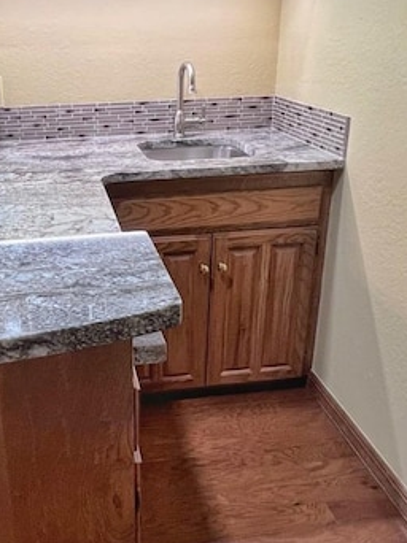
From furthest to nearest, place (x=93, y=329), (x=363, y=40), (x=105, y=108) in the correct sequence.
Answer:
1. (x=105, y=108)
2. (x=363, y=40)
3. (x=93, y=329)

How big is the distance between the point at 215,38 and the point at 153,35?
10.2 inches

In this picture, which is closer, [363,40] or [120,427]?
[120,427]

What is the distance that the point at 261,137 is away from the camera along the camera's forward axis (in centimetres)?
228

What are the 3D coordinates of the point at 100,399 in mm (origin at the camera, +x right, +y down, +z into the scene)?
(-159, 185, 825)

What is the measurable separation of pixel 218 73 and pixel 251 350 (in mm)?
1123

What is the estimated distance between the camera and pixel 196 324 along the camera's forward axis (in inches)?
82.3

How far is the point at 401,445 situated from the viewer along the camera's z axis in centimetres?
183

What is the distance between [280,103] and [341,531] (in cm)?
156

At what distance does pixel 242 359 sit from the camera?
7.29 ft

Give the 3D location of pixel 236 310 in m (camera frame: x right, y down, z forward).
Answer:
(0.10, 0.13, 2.12)

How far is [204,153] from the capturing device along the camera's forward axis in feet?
7.36

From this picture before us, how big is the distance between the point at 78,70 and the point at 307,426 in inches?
63.3

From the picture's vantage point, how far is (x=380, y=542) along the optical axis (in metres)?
1.75

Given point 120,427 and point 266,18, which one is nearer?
point 120,427

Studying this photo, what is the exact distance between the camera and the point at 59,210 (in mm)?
1385

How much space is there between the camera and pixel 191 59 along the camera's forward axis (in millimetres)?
2199

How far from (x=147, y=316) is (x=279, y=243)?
4.75ft

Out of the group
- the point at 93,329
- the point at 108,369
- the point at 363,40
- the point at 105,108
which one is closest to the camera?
the point at 93,329

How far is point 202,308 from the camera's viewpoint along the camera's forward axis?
2.07 metres

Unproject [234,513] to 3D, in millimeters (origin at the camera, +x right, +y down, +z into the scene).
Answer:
(69, 716, 1783)

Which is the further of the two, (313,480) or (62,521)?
(313,480)

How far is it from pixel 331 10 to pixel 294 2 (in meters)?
0.28
